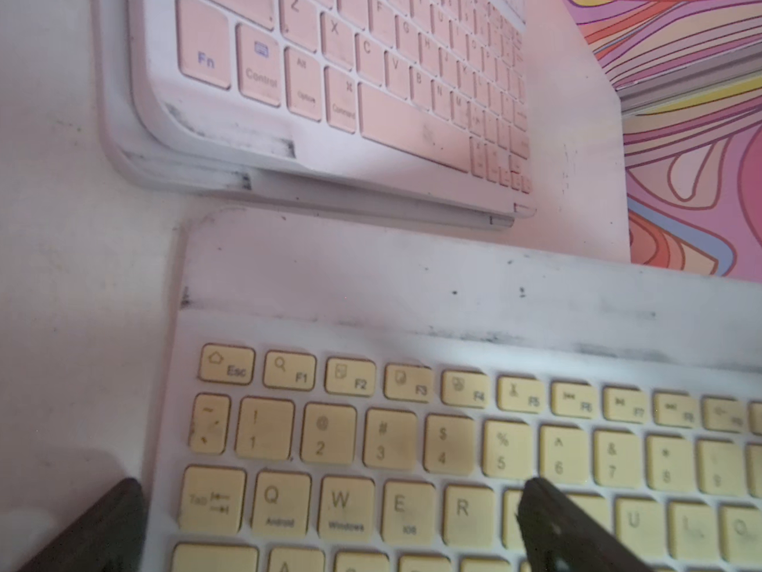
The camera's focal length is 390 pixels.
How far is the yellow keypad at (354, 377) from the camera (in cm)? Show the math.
Actual size ≈ 1.5 cm
Edge pixels: (324, 375), (375, 379)
Size in the image = √((375 − 324)² + (379 − 375)²) = 51 px
Depth = focal length × actual size / size in the image = 390 × 1.5 / 51 = 11.5 cm
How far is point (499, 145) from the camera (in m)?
0.225
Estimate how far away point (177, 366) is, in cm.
10.1
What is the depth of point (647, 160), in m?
0.618
